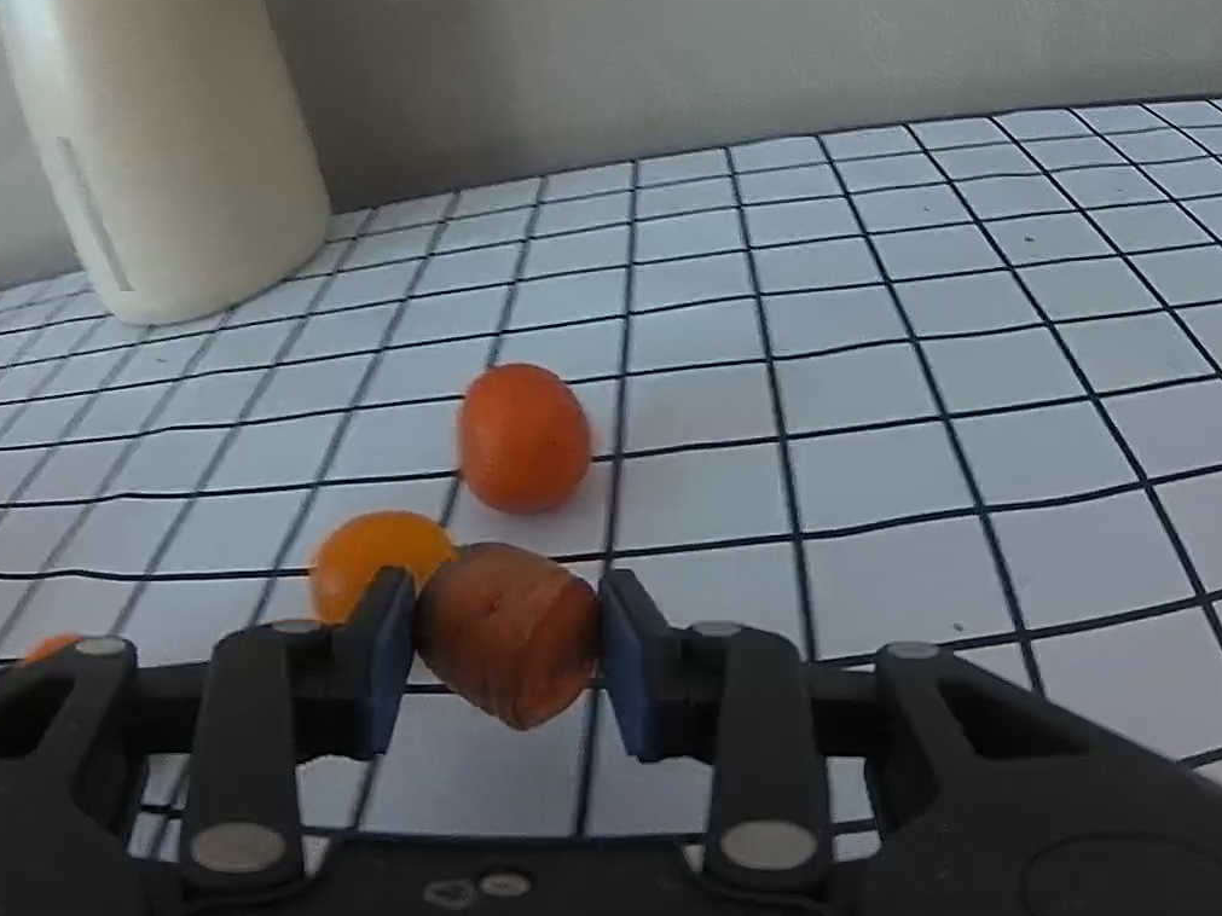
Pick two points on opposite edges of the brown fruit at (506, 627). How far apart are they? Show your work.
Physical span ~ 2.8 cm
Opposite edges: (433, 579), (587, 682)
Span in pixels = sqrt((587 - 433)**2 + (682 - 579)**2) = 185 px
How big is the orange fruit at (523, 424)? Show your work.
Physical span ~ 3.9 cm
Opposite edges: (523, 363), (523, 514)
Span in pixels = 514 - 363 = 151 px
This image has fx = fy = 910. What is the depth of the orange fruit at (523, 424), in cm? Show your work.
Distance from the camera = focal length * physical span / span in pixels = 910 * 3.9 / 151 = 23.5 cm
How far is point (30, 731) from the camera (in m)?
0.08
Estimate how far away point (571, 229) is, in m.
0.40
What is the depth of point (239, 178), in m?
0.40
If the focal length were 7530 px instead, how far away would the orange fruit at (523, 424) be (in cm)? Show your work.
Distance from the camera = focal length * physical span / span in pixels = 7530 * 3.9 / 151 = 194.5 cm
